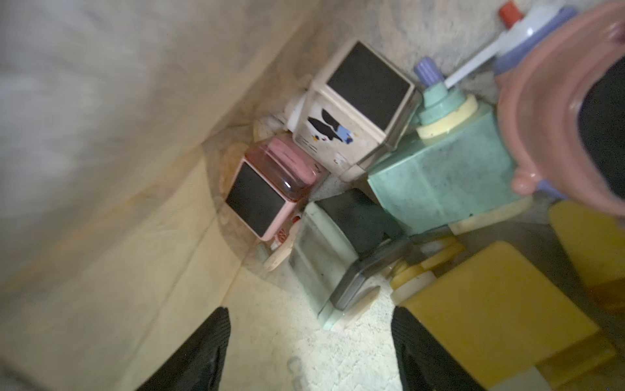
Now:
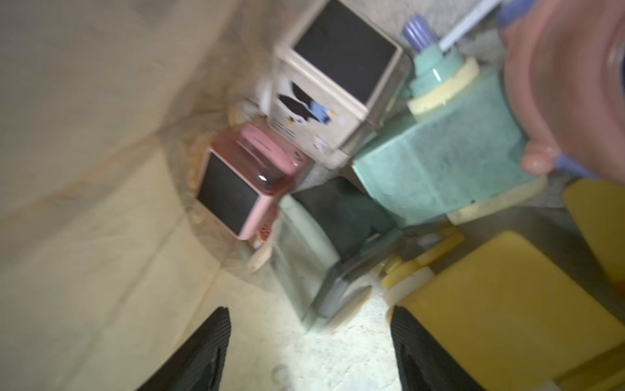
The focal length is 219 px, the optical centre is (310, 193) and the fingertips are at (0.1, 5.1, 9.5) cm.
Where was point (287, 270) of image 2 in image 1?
[307, 268]
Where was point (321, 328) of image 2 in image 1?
[336, 320]
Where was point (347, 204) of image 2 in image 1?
[363, 212]
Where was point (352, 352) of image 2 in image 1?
[360, 347]
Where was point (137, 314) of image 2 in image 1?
[180, 300]
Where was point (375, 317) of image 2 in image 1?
[381, 317]
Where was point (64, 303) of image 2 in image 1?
[137, 283]
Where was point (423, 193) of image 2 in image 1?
[428, 205]
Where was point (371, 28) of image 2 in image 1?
[390, 68]
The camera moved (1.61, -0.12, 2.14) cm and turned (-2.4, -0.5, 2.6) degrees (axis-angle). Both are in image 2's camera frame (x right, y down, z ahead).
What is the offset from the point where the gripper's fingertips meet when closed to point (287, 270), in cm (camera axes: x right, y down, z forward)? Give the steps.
Same point in image 1: (307, 268)
Lens distortion: small
Corrected for the turn = (307, 268) rotated by (2.4, 0.5, -2.6) degrees = (312, 258)
Parallax in x = 312 - 287 = 25 px
Pixels from centre = 312 - 310 = 2 px
Depth = (focal length * move right - pixels from centre * move ahead) / parallax = (219 * 1.61 - 2 * 2.14) / 25 = (352.59 - 4.28) / 25 = 348.31 / 25 = 13.9 cm
Right of the camera ~ -1.5 cm
Down from the camera ~ 4.6 cm
Offset = (right, down, depth) - fingertips = (-1.5, 4.6, 13.9) - (0.1, 5.1, 9.5) = (-1.6, -0.5, 4.4) cm
Between the fingers? no
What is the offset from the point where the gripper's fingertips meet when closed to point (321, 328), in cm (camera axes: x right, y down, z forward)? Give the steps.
Same point in image 1: (336, 320)
Lens distortion: small
Corrected for the turn = (336, 320) rotated by (2.4, 0.5, -2.6) degrees = (343, 307)
Parallax in x = 343 - 321 = 22 px
Pixels from centre = 343 - 310 = 33 px
Depth = (focal length * move right - pixels from centre * move ahead) / parallax = (219 * 1.61 - 33 * 2.14) / 22 = (352.59 - 70.62) / 22 = 281.97 / 22 = 12.8 cm
Right of the camera ~ 0.6 cm
Down from the camera ~ 7.3 cm
Offset = (right, down, depth) - fingertips = (0.6, 7.3, 12.8) - (0.1, 5.1, 9.5) = (0.5, 2.2, 3.3) cm
Between the fingers? no
